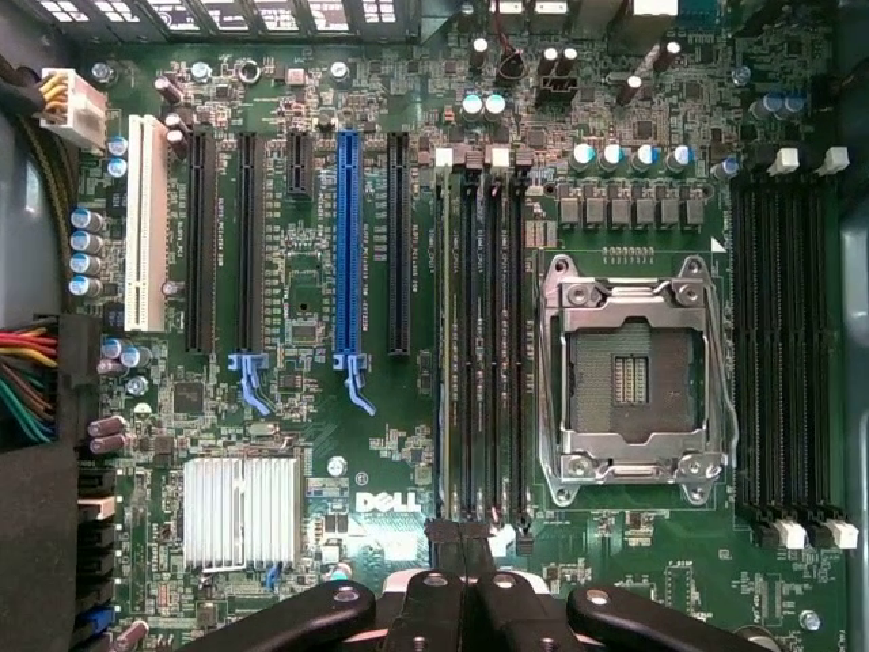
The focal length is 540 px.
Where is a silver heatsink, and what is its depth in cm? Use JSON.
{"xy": [242, 519], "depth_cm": 21.2}
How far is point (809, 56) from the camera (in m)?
0.230
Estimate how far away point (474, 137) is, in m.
0.227
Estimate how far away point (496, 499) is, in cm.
22.0
